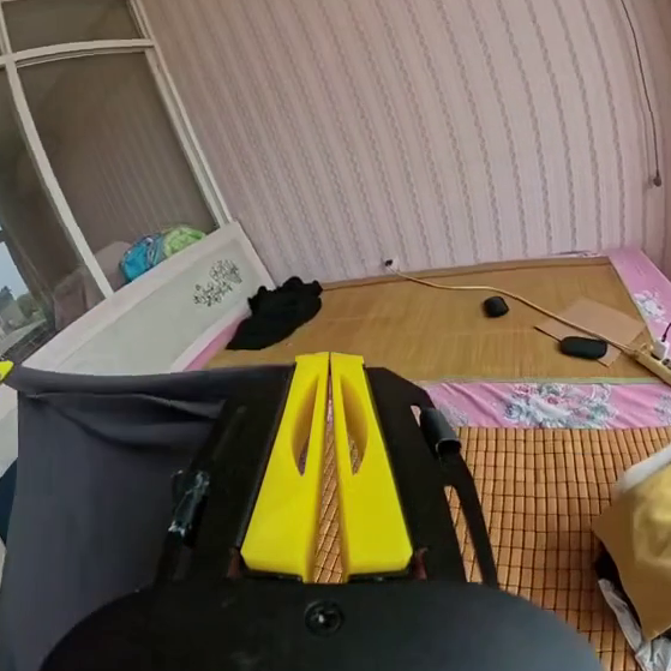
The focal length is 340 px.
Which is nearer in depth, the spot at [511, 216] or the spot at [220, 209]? It looks like the spot at [511, 216] is nearer.
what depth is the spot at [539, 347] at Close to 3.0 feet.
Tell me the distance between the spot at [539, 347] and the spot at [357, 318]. roughly 2.4 feet
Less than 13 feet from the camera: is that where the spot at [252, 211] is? yep
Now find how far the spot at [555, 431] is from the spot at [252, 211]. It's about 5.7 feet.
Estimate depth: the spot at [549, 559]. The spot at [549, 559] sits about 1.4 feet away.
